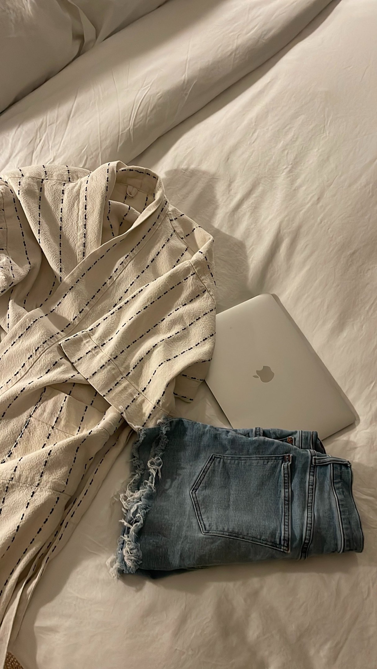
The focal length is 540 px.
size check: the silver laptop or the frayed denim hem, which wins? The silver laptop, I'd say.
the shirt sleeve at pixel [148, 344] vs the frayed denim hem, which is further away The shirt sleeve is the farther one.
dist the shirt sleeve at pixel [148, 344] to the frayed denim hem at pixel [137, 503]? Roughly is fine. 31 cm
